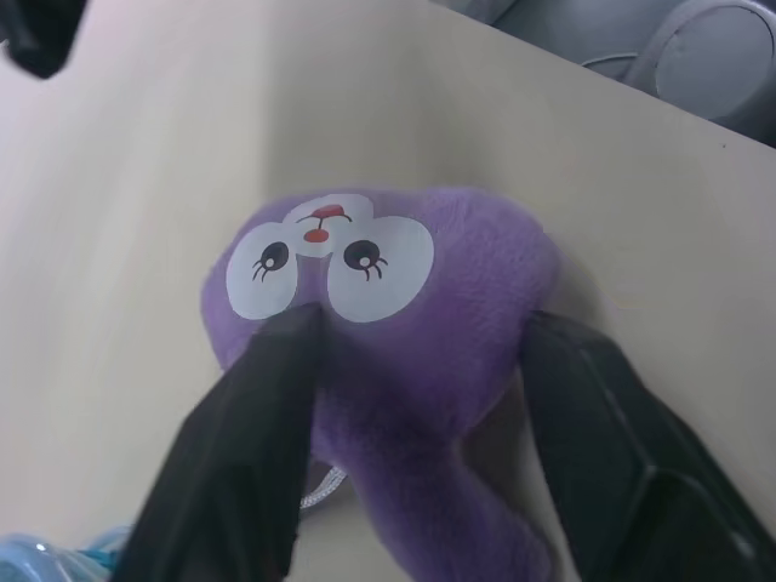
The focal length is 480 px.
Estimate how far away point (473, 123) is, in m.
0.187
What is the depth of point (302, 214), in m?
0.130
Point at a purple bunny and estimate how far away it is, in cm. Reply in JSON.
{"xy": [388, 351], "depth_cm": 9.7}
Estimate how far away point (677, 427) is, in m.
0.064
